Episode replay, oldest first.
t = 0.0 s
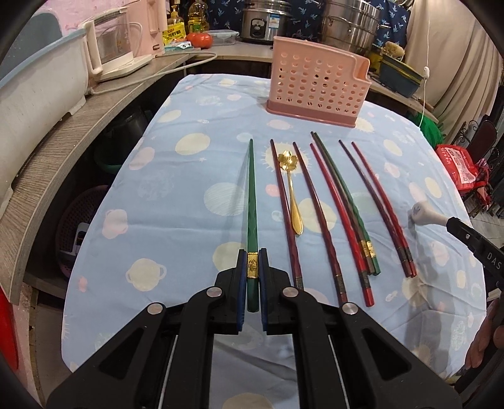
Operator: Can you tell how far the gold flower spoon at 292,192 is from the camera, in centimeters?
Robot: 22.8
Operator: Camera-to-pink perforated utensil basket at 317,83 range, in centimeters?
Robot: 27.3
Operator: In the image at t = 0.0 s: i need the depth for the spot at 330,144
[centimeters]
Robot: 29.1
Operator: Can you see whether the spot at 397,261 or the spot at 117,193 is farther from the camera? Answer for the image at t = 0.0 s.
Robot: spot at 117,193
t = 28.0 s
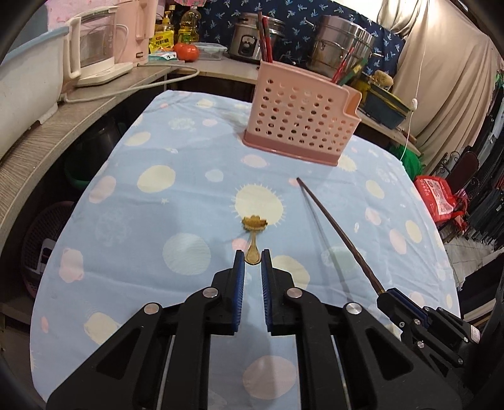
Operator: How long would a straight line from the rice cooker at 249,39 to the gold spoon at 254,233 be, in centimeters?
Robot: 85.2
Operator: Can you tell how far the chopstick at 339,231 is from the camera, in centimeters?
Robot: 23.0
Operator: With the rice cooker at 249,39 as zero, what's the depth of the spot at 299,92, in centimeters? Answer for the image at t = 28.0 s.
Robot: -37.6
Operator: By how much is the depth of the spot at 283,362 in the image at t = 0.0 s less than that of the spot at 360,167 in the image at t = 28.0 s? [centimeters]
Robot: 24.8
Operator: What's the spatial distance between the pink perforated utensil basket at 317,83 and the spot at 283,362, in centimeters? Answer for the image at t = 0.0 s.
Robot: 38.3
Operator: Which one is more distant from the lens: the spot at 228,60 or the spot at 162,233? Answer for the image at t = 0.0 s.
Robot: spot at 228,60
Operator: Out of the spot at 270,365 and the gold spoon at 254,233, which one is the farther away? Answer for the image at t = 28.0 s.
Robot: gold spoon at 254,233
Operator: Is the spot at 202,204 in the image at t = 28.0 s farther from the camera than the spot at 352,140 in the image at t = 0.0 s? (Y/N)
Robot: N
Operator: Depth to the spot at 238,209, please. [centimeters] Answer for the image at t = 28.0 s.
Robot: 23.1
